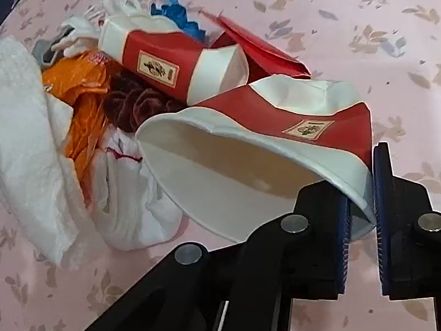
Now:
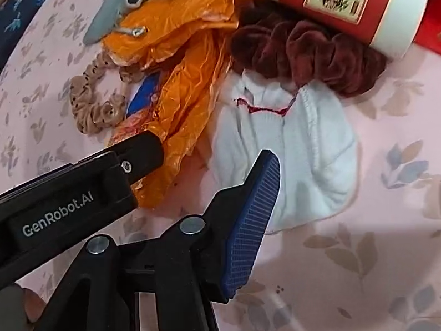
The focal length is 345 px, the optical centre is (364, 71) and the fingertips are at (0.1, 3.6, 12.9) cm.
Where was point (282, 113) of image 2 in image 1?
[139, 160]
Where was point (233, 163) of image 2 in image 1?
[99, 196]
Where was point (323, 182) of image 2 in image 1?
[155, 214]
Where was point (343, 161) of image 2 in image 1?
[169, 198]
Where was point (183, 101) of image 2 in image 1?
[75, 147]
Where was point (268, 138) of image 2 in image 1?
[125, 178]
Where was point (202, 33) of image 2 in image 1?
[86, 95]
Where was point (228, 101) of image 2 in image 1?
[103, 149]
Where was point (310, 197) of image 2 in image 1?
[148, 224]
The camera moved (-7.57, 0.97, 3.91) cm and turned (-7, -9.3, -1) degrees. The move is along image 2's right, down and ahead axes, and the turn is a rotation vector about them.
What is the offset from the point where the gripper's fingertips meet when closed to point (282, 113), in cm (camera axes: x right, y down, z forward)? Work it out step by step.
Same point in image 1: (139, 160)
Lens distortion: too large to triangulate
Depth by eye ≈ 17.8 cm
Right of the camera = (x - centre x) * depth / focal length = (282 - 364) * 17.8 / 345 = -4.2 cm
Down from the camera = (y - centre y) * depth / focal length = (113 - 71) * 17.8 / 345 = 2.2 cm
Offset = (right, down, depth) - fingertips = (-4.2, 2.2, 17.8) - (0.1, 3.6, 12.9) = (-4.3, -1.4, 4.9) cm
Between the fingers? no
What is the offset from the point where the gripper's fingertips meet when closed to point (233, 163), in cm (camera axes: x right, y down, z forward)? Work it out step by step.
Same point in image 1: (99, 196)
Lens distortion: too large to triangulate
Depth by eye ≈ 16.4 cm
Right of the camera ≈ -6.7 cm
Down from the camera ≈ 4.7 cm
Offset = (right, down, depth) - fingertips = (-6.7, 4.7, 16.4) - (0.1, 3.6, 12.9) = (-6.8, 1.1, 3.5) cm
Between the fingers? no
